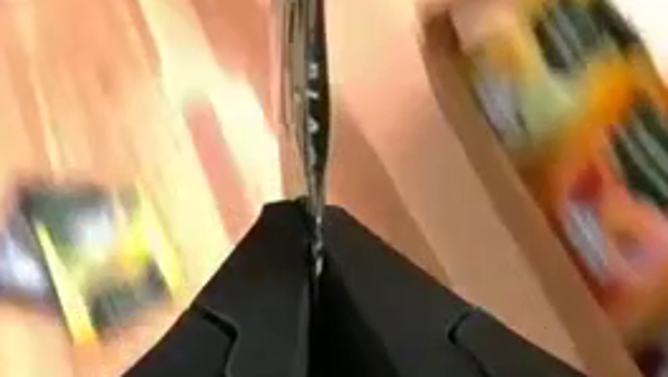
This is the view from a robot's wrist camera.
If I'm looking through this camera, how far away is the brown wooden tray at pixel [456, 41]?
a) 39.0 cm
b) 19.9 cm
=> a) 39.0 cm
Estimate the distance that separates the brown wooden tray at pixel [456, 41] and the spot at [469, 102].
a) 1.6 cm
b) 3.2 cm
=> b) 3.2 cm
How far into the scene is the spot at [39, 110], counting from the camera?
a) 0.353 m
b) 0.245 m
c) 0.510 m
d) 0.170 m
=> c) 0.510 m
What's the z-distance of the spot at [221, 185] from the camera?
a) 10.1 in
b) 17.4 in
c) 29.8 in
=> b) 17.4 in
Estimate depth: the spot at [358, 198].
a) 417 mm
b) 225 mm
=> a) 417 mm
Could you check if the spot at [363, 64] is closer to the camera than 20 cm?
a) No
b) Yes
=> a) No
